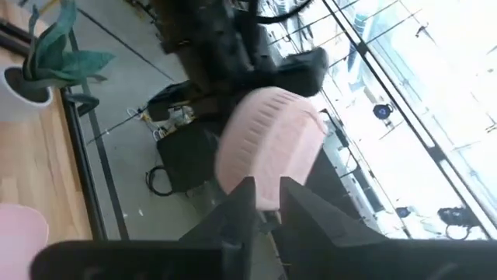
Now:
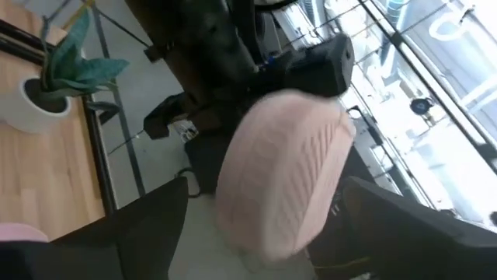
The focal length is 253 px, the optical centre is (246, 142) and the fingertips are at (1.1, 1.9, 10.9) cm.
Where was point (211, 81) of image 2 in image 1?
[214, 74]
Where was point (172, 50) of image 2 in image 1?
[185, 46]
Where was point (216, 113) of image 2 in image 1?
[214, 101]
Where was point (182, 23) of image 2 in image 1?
[199, 24]
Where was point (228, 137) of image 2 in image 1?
[224, 120]
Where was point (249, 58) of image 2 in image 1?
[246, 59]
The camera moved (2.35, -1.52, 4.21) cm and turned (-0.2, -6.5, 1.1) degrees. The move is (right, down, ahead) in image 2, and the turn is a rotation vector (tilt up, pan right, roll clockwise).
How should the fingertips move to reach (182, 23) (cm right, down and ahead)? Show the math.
Match in image 1: (199, 24)
Lens distortion: small
Corrected for the turn = (199, 24) rotated by (0.2, 6.5, -1.1) degrees = (226, 25)
Parallax in x = 226 - 182 = 44 px
Pixels from centre = 226 - 246 = -20 px
Depth = (focal length * move right - pixels from centre * move ahead) / parallax = (253 * 2.35 - (-20) * 4.21) / 44 = (594.55 - (-84.2)) / 44 = 678.75 / 44 = 15.4 cm
Right of the camera = (x - centre x) * depth / focal length = (182 - 246) * 15.4 / 253 = -3.9 cm
Down from the camera = (y - centre y) * depth / focal length = (23 - 142) * 15.4 / 253 = -7.2 cm
Offset = (right, down, depth) - fingertips = (-3.9, -7.2, 15.4) - (1.1, 1.9, 10.9) = (-5.0, -9.1, 4.5) cm
Between the fingers? no
